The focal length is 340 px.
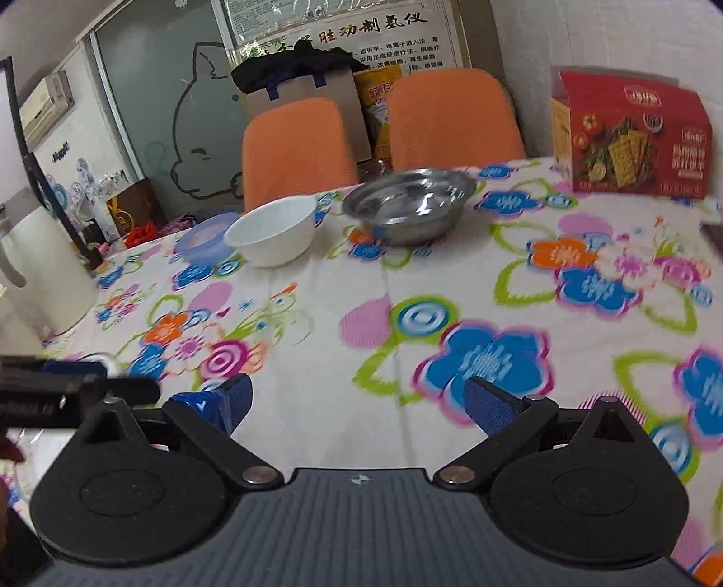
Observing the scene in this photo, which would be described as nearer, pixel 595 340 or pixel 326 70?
pixel 595 340

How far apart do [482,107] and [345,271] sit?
29.83 inches

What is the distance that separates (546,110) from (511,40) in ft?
1.15

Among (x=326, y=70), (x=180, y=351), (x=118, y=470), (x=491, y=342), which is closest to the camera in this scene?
(x=118, y=470)

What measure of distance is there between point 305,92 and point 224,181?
715 mm

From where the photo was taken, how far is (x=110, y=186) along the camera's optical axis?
1.58m

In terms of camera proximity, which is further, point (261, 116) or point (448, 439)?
point (261, 116)

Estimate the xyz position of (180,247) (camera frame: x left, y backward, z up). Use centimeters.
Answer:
(25.5, -42.3, 6.8)

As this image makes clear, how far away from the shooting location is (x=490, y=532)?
4.0cm

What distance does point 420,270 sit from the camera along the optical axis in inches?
12.06

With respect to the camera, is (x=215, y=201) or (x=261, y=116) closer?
(x=261, y=116)

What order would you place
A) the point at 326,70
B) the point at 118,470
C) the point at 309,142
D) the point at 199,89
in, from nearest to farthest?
the point at 118,470, the point at 309,142, the point at 326,70, the point at 199,89

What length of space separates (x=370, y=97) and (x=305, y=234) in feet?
3.40

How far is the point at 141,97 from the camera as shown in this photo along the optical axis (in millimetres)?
1246

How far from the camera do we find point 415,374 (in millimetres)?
217

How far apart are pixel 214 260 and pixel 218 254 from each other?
0.01 meters

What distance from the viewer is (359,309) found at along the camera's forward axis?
11.22 inches

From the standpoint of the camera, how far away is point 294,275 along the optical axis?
356mm

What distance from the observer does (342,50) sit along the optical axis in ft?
3.58

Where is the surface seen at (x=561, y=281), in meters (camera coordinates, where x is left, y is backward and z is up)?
(-0.165, -0.247, 0.012)

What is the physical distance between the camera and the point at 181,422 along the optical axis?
0.07m

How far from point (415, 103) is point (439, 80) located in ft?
0.34

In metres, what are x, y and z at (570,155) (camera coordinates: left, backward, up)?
(-0.259, -0.334, 0.174)
